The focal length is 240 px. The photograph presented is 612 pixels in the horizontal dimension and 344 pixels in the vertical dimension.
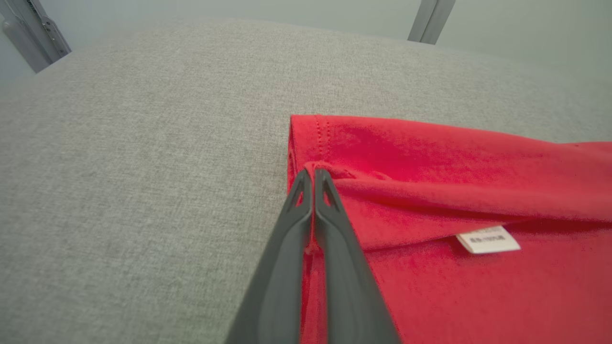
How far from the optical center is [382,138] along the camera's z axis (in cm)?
13.8

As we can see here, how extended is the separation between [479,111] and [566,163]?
0.072 m

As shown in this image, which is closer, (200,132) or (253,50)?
(200,132)

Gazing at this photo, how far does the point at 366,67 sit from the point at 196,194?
198 mm

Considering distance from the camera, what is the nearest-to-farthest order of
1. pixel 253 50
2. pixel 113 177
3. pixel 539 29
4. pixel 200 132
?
pixel 113 177
pixel 200 132
pixel 253 50
pixel 539 29

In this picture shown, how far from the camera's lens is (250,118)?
0.556ft

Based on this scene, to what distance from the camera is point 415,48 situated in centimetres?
28.5

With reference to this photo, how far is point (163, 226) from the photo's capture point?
11.6 centimetres

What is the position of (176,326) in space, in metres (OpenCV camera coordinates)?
(-0.054, 0.067, 0.092)

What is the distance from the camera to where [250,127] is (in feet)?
0.536

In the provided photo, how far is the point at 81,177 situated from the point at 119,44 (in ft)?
0.637

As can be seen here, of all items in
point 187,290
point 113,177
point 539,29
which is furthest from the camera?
point 539,29

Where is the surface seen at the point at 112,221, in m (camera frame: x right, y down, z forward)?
(-0.100, 0.030, 0.115)

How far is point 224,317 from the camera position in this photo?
0.096 metres

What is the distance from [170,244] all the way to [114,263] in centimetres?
2.5

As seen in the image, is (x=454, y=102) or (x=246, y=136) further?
(x=454, y=102)

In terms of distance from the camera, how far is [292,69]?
218 mm

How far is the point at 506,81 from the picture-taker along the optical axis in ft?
0.800

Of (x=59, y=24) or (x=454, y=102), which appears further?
(x=59, y=24)

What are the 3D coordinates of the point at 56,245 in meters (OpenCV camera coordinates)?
(-0.123, 0.040, 0.106)

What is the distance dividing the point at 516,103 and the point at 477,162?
5.12 inches

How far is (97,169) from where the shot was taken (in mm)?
134

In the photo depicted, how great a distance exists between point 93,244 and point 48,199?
0.046m
